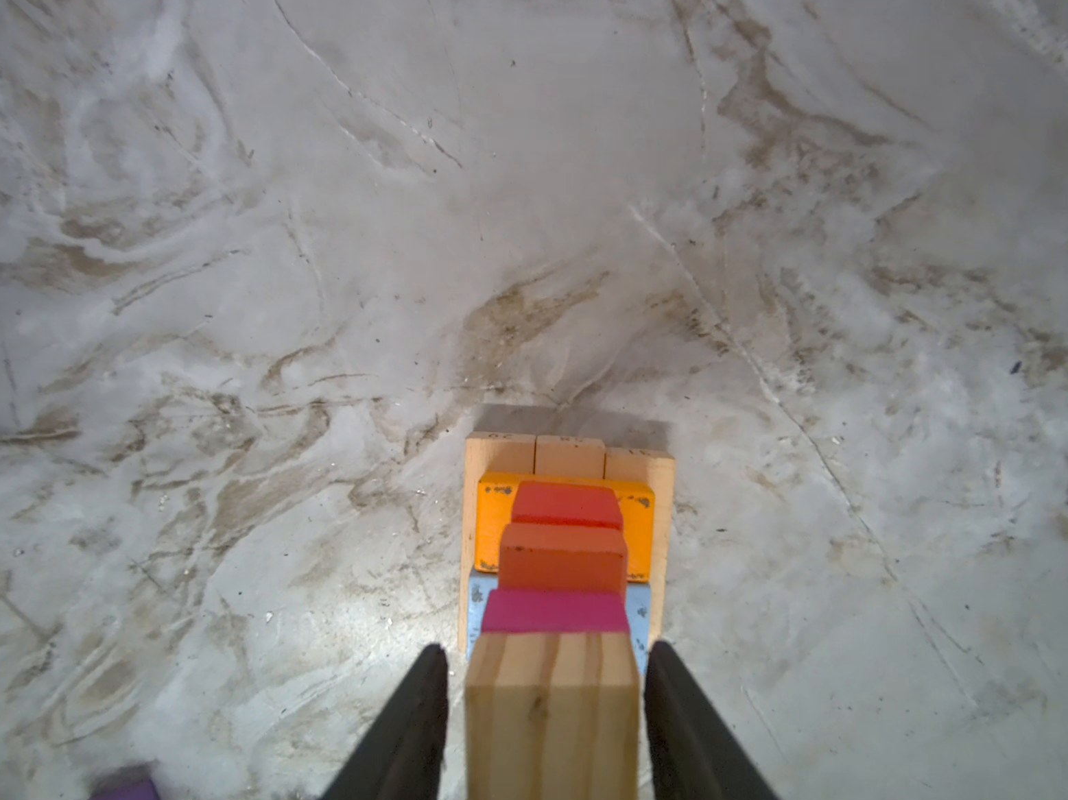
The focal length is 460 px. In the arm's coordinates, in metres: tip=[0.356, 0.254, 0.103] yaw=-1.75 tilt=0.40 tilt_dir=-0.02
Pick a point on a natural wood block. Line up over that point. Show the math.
Natural wood block: pixel (551, 716)
Going straight down, the gripper lands at: (542, 669)
Offset right in the image ≈ 0.003 m
Offset up in the image ≈ 0.004 m
Image right, in the arm's axes = (cos(yaw), sin(yaw)) = (cos(-1.75), sin(-1.75)) = (-0.178, -0.984)
Image up, in the arm's axes = (-sin(yaw), cos(yaw)) = (0.984, -0.178)
Move = offset right × image right + offset up × image up = 0.003 × (-0.178, -0.984) + 0.004 × (0.984, -0.178) = (0.003, -0.004) m
New position = tip + move = (0.356, 0.254) + (0.003, -0.004) = (0.359, 0.250) m
Length of the move = √(0.003² + (-0.004)²) = 0.005 m
Lined up to begin with (within 0.02 m)? 0.005 < 0.02, so yes
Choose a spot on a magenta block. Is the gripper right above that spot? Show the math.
Magenta block: pixel (555, 613)
Going straight down, the gripper lands at: (542, 669)
Offset right in the image ≈ 0.003 m
Offset up in the image ≈ 0.011 m
Image right, in the arm's axes = (cos(yaw), sin(yaw)) = (cos(-1.75), sin(-1.75)) = (-0.178, -0.984)
Image up, in the arm's axes = (-sin(yaw), cos(yaw)) = (0.984, -0.178)
Move = offset right × image right + offset up × image up = 0.003 × (-0.178, -0.984) + 0.011 × (0.984, -0.178) = (0.010, -0.005) m
New position = tip + move = (0.356, 0.254) + (0.010, -0.005) = (0.366, 0.249) m
Length of the move = √(0.010² + (-0.005)²) = 0.011 m
Lined up (within 0.02 m)? 0.011 < 0.02, so yes
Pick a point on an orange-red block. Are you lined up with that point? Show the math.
Orange-red block: pixel (562, 563)
Going straight down, the gripper lands at: (542, 669)
Offset right in the image ≈ 0.004 m
Offset up in the image ≈ 0.016 m
Image right, in the arm's axes = (cos(yaw), sin(yaw)) = (cos(-1.75), sin(-1.75)) = (-0.178, -0.984)
Image up, in the arm's axes = (-sin(yaw), cos(yaw)) = (0.984, -0.178)
Move = offset right × image right + offset up × image up = 0.004 × (-0.178, -0.984) + 0.016 × (0.984, -0.178) = (0.015, -0.007) m
New position = tip + move = (0.356, 0.254) + (0.015, -0.007) = (0.371, 0.247) m
Length of the move = √(0.015² + (-0.007)²) = 0.017 m
Lined up (within 0.02 m)? 0.017 < 0.02, so yes
